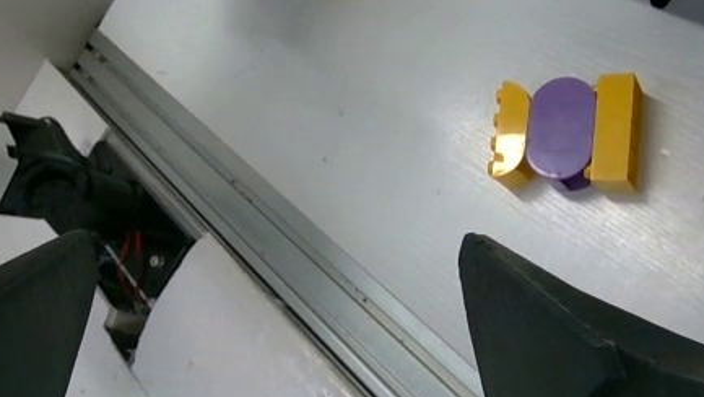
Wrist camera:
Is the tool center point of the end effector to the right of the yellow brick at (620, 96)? no
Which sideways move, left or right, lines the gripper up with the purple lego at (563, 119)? right
